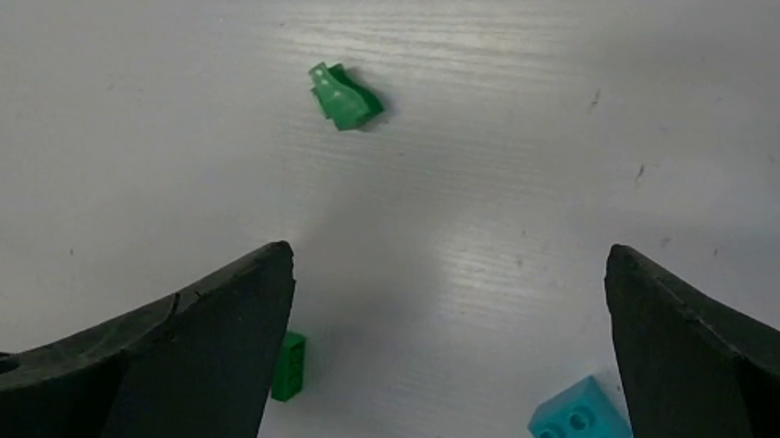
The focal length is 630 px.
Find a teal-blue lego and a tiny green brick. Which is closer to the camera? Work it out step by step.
Teal-blue lego: at (581, 432), depth ≈ 26.1 cm
Tiny green brick: at (287, 383), depth ≈ 32.1 cm
Depths: 26.1 < 32.1
Answer: teal-blue lego
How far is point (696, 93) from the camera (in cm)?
24.8
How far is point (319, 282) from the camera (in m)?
0.322
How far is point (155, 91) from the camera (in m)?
0.343
